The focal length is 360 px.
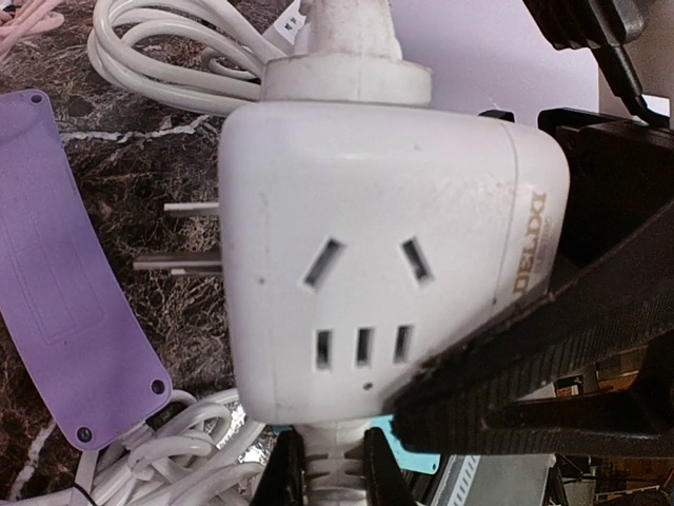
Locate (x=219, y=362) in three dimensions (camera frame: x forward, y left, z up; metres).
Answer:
(0.193, 0.061, -0.061)

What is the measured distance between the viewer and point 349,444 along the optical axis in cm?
7.6

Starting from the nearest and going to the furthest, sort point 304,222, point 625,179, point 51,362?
point 304,222 < point 625,179 < point 51,362

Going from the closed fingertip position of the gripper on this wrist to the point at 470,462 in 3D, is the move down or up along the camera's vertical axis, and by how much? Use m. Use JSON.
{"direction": "down", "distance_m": 0.188}

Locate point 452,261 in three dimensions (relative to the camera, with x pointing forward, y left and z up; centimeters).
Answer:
(5.4, -1.9, -0.1)

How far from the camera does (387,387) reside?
0.06 metres

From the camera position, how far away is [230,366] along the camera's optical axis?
0.645 feet

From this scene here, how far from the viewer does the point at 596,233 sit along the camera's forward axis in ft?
0.31

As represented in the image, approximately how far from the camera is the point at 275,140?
0.149 ft

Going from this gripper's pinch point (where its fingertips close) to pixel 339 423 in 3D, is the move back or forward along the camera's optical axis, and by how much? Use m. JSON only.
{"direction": "back", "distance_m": 0.018}

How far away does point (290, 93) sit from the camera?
52 mm

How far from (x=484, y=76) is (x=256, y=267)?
24.74 inches

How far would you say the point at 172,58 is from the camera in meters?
0.22

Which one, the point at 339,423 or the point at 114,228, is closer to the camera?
the point at 339,423

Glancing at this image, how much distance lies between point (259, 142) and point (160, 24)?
11.9 cm

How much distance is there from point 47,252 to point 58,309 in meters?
0.02

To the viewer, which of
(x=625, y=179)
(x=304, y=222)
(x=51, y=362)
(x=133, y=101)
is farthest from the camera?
(x=133, y=101)

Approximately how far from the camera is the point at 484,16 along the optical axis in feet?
1.55

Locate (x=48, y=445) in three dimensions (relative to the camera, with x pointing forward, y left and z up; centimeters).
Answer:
(11.3, 12.6, -8.6)

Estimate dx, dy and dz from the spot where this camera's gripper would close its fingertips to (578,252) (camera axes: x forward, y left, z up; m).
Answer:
(0.015, -0.086, 0.055)

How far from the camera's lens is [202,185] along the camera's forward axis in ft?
0.71

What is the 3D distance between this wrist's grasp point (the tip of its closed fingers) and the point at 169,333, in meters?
0.12

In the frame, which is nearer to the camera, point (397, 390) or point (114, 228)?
point (397, 390)

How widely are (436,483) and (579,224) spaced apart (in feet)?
1.01

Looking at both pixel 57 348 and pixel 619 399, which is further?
pixel 57 348

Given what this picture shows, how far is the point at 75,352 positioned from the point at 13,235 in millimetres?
53

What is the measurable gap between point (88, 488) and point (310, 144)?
176 millimetres
